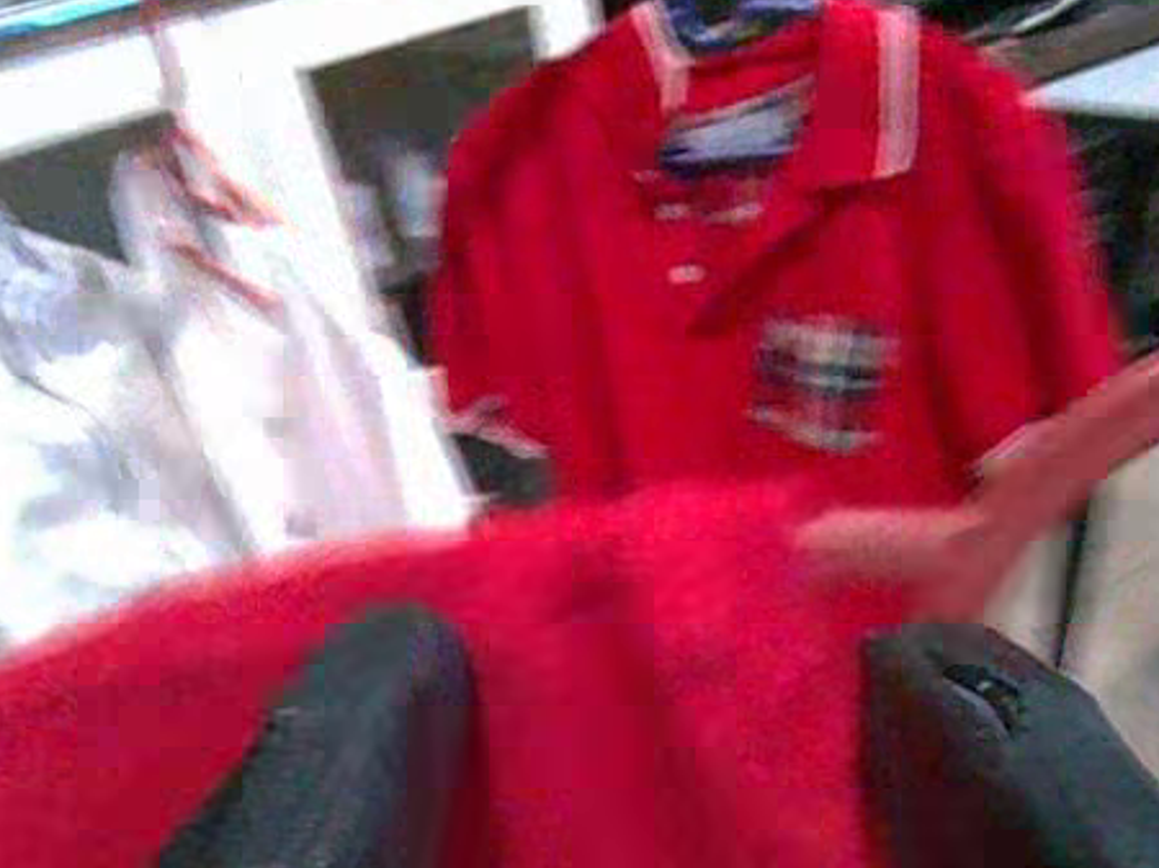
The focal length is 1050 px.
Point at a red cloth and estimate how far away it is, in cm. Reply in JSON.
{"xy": [580, 261], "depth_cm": 67.5}
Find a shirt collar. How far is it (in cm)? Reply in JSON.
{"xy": [861, 130], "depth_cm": 59.3}
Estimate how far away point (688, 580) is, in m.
0.096
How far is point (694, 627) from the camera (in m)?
0.096
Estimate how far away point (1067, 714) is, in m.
0.074
